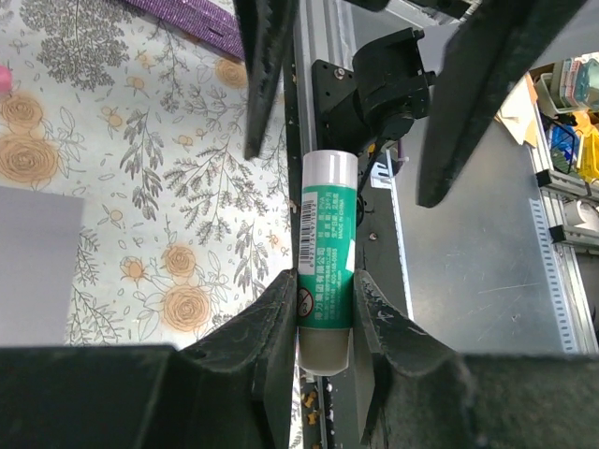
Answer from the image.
Q1. What is the distance between the camera and the spot at pixel (21,124), in m?
A1. 0.337

Q2. From the camera, how far is the spot at pixel (354,32), in m?
A2. 0.583

Q3. What's the distance to the spot at pixel (577,61) from the camera position, in m?
A3. 2.331

Q4. What's the depth of the spot at pixel (494,62) in this frame, in m?
A4. 0.113

